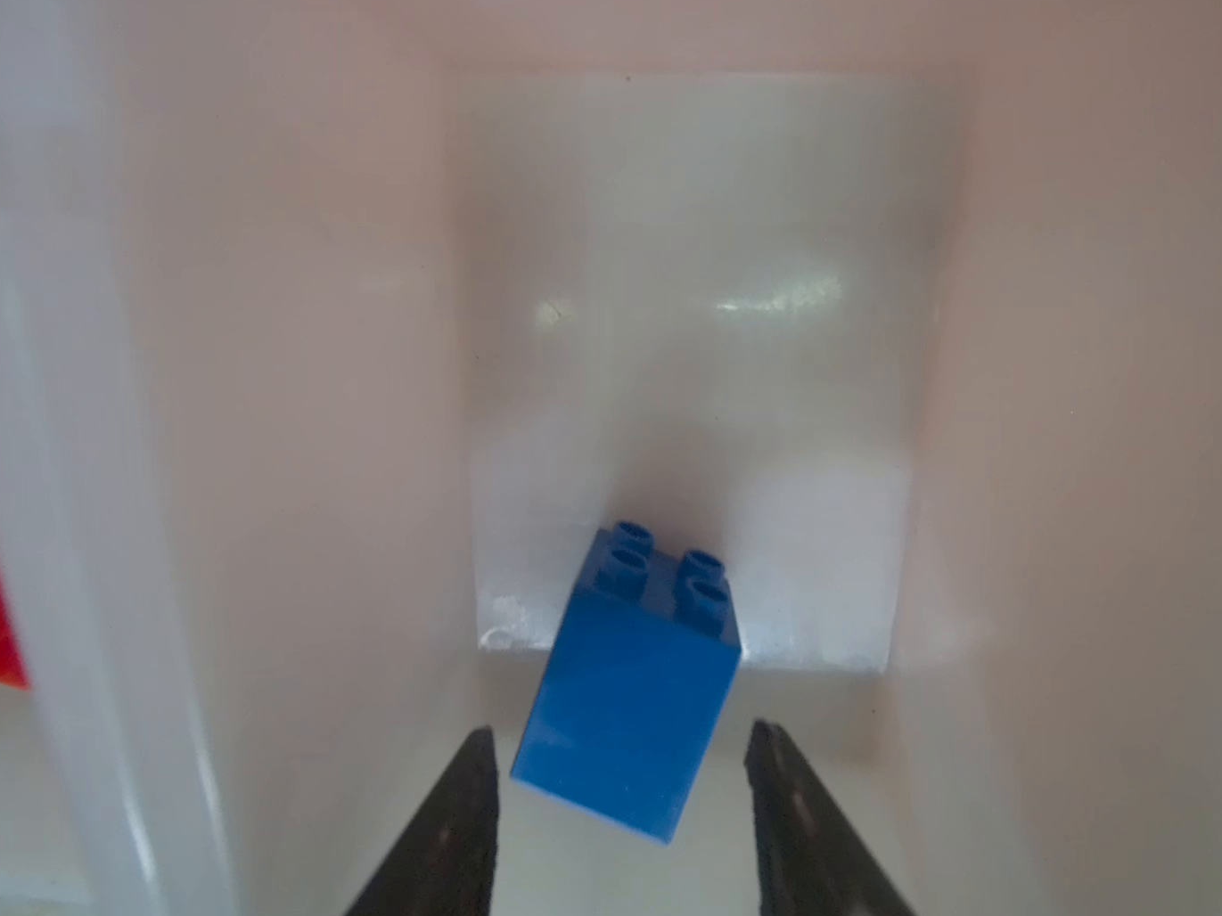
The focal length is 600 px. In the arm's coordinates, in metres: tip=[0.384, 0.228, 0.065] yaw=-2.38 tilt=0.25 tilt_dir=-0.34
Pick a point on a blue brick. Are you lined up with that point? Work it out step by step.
Blue brick: pixel (627, 685)
Spot straight below the gripper: (624, 692)
Gap right in the picture ≈ 0.000 m
Gap up in the picture ≈ 0.001 m
Picture right, in the arm's axes = (cos(yaw), sin(yaw)) = (cos(-2.38), sin(-2.38)) = (-0.724, -0.690)
Picture up, in the arm's axes = (-sin(yaw), cos(yaw)) = (0.690, -0.724)
Move = gap right × picture right + gap up × picture up = 0.000 × (-0.724, -0.690) + 0.001 × (0.690, -0.724) = (0.001, -0.001) m
New position = tip + move = (0.384, 0.228) + (0.001, -0.001) = (0.385, 0.227) m
Distance to move = √(0.001² + (-0.001)²) = 0.001 m
Lined up (within 0.02 m)? 0.001 < 0.02, so yes
